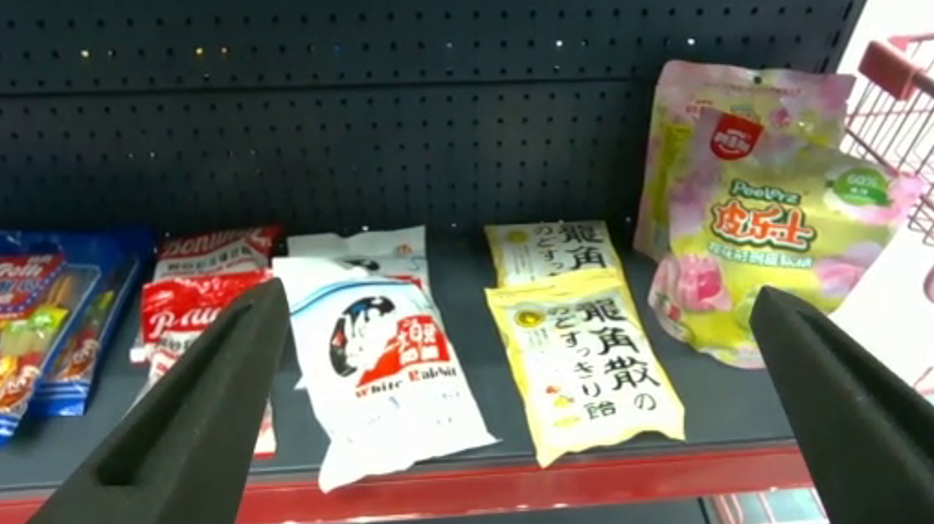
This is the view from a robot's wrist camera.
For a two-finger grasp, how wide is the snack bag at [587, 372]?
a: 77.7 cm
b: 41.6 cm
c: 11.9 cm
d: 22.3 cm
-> c
